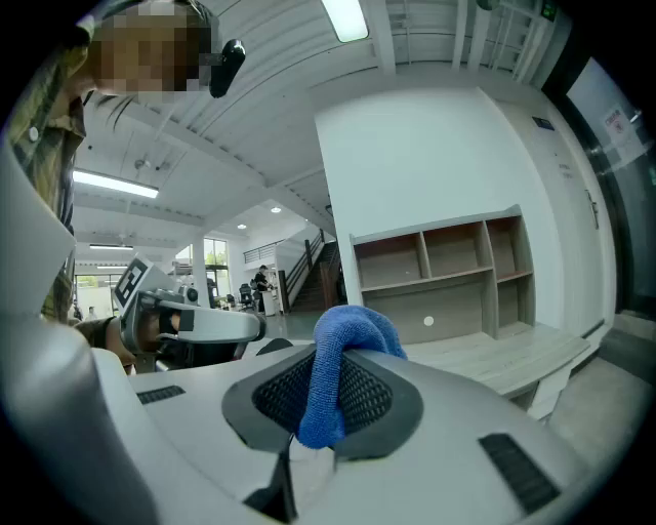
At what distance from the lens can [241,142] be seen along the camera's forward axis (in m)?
1.411

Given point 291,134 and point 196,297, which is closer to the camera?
point 196,297

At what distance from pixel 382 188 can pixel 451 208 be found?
1.271ft

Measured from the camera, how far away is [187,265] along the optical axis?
3060mm

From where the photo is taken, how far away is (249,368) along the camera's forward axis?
6.7cm

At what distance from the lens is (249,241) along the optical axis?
4.337m

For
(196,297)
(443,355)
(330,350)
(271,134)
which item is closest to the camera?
(330,350)

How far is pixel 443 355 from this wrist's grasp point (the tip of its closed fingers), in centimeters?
72.8

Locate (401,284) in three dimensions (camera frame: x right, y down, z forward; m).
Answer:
(0.312, 0.085, 0.615)

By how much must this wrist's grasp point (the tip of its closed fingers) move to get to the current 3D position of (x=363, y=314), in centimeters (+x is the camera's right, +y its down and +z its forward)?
(3.3, -1.7, 0.2)

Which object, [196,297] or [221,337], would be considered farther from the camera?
[196,297]

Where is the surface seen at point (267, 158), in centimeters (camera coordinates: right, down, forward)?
(-83.2, -145.4, 179.5)

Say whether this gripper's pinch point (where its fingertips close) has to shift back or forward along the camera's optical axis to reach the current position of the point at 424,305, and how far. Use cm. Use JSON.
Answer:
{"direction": "forward", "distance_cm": 58.3}

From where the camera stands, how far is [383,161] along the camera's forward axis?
78.2cm

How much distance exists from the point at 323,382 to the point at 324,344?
26 mm

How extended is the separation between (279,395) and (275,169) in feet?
8.590

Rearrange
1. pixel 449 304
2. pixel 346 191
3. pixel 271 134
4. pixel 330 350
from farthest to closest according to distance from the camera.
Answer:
pixel 271 134
pixel 346 191
pixel 449 304
pixel 330 350

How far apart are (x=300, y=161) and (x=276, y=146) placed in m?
0.454

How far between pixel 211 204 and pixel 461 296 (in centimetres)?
359.2

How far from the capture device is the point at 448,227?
56.8cm

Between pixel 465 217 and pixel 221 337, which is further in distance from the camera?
pixel 465 217

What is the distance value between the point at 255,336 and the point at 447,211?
3.083 ft

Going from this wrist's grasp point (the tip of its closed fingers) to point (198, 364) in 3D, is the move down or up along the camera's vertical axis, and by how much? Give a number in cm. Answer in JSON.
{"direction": "down", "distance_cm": 4.5}

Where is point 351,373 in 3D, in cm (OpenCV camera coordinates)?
(1.4, 6.6, 8.1)

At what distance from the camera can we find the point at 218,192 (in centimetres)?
214.0

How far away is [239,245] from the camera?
4.229m

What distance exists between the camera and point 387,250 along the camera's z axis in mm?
764
